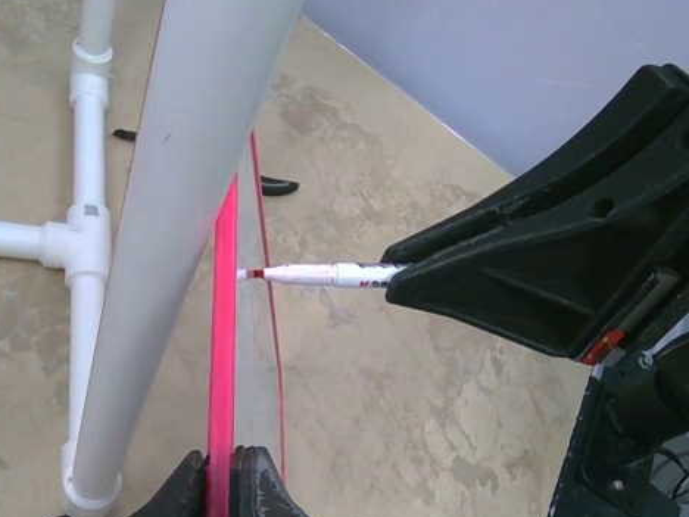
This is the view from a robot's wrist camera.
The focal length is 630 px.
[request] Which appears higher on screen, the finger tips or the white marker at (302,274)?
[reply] the white marker at (302,274)
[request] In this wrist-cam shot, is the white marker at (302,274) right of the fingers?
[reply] yes
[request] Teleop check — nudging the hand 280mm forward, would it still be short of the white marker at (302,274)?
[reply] no
